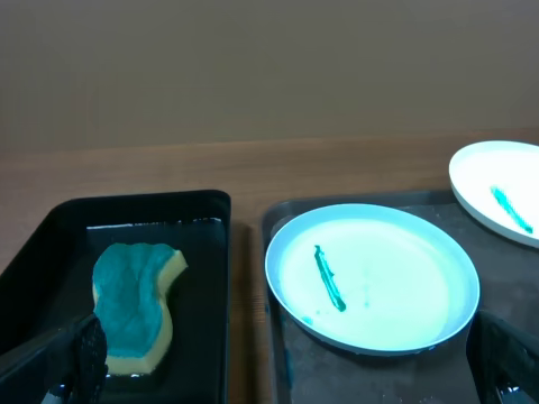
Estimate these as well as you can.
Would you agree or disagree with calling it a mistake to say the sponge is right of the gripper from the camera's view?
agree

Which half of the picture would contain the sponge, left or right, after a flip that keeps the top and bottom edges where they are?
right

